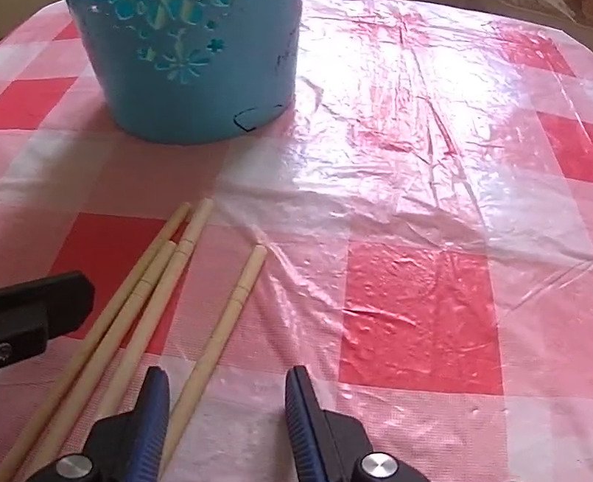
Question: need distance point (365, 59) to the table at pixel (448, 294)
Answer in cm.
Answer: Roughly 16.7 centimeters.

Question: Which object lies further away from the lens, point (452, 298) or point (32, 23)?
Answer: I'd go with point (32, 23).

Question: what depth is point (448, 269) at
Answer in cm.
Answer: Somewhere near 16.1 centimeters.

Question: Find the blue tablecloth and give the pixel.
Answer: I don't see the blue tablecloth anywhere in the frame.

